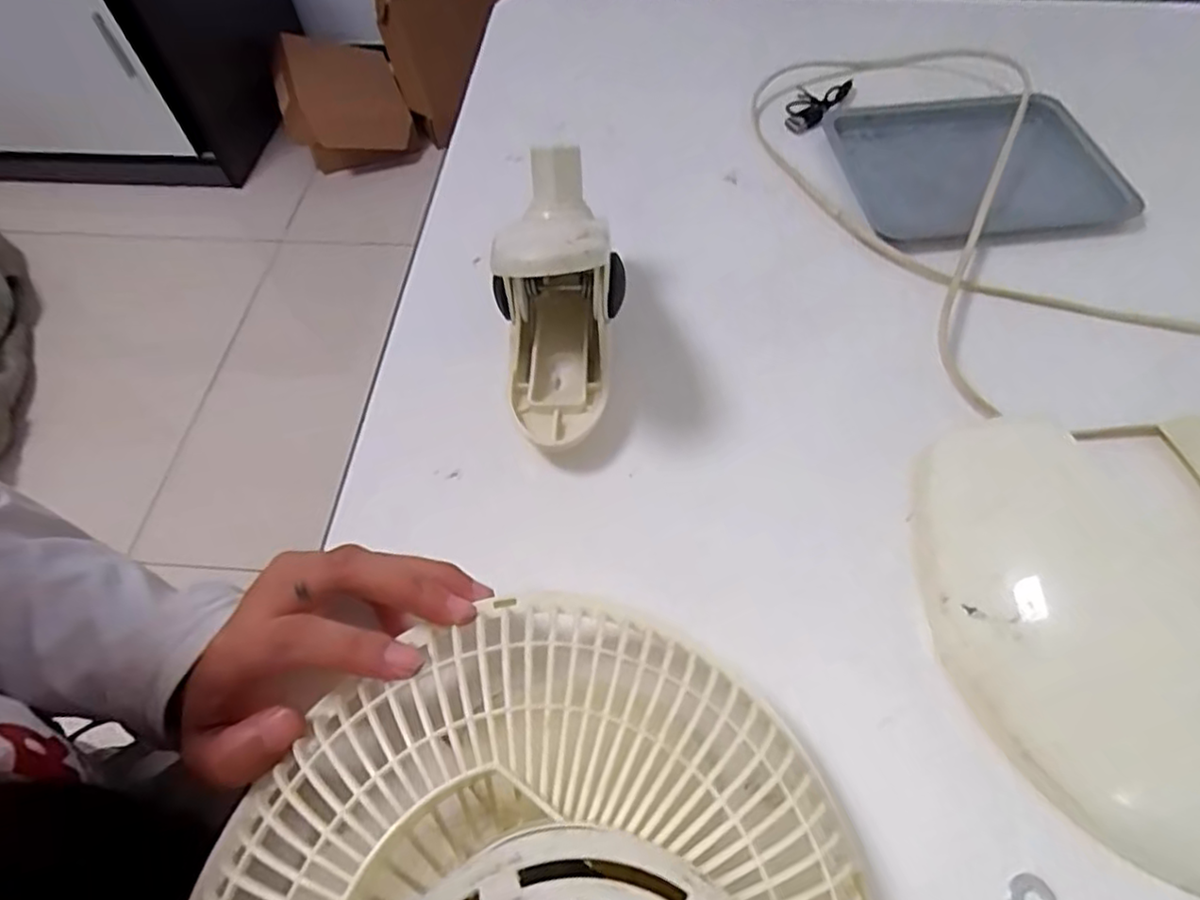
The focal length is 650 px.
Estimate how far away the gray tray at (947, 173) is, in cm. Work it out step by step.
Opposite edges: (824, 123), (1144, 209)
Real span ≈ 21.7 cm
Span in the image = √((1144 − 824)² + (209 − 123)²) = 331 px
Depth = focal length × real span ÷ span in the image = 650 × 21.7 ÷ 331 = 42.6 cm
